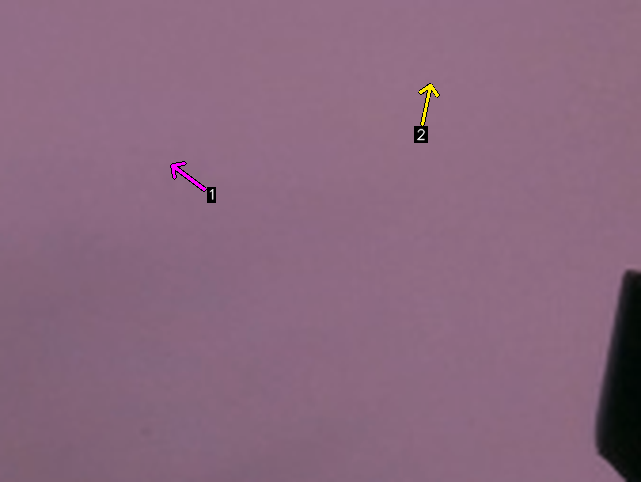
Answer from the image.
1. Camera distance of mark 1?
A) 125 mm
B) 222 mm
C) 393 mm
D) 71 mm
B
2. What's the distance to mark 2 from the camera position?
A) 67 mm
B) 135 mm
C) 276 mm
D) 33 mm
C
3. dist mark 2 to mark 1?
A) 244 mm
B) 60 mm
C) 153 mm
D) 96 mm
D
